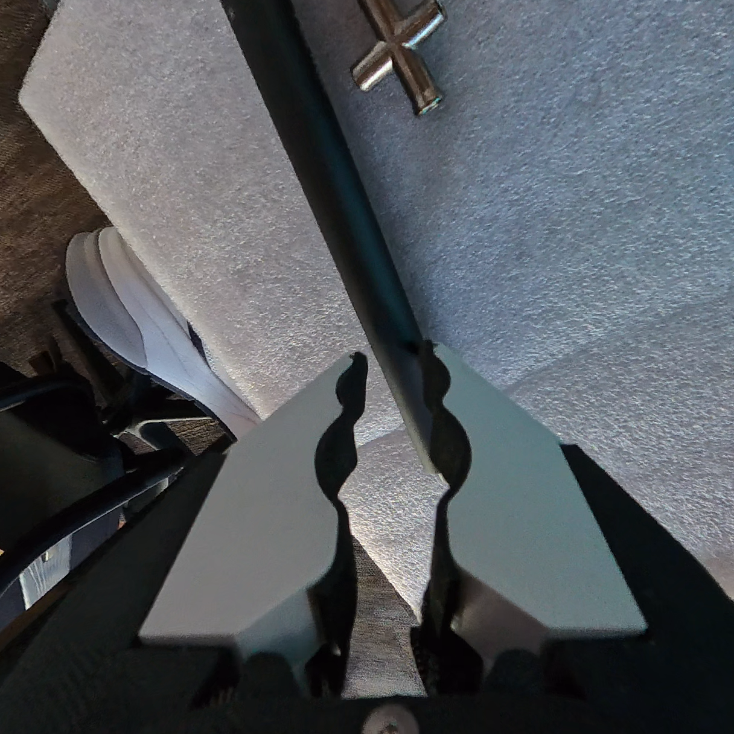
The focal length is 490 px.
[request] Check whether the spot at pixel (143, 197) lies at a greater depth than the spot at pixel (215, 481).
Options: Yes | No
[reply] Yes
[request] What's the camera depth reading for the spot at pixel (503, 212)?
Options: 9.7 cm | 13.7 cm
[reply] 13.7 cm
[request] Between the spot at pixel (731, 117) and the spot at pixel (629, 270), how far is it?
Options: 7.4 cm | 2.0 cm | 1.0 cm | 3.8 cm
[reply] 3.8 cm
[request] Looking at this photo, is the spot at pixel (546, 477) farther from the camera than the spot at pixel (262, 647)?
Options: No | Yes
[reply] Yes
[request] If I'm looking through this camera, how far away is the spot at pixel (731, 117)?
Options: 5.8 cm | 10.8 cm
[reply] 10.8 cm
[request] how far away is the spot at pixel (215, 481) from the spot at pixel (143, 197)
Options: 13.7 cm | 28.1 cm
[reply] 13.7 cm
